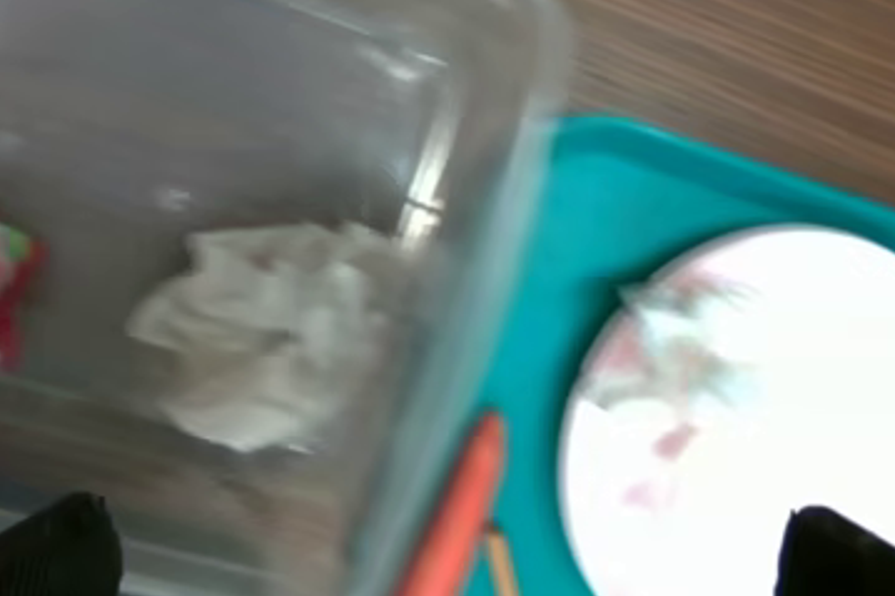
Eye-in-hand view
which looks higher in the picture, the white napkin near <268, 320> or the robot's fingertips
the white napkin near <268, 320>
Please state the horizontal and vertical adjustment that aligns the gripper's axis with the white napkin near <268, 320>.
60mm left; 66mm down
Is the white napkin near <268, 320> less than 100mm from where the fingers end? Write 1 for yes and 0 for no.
0
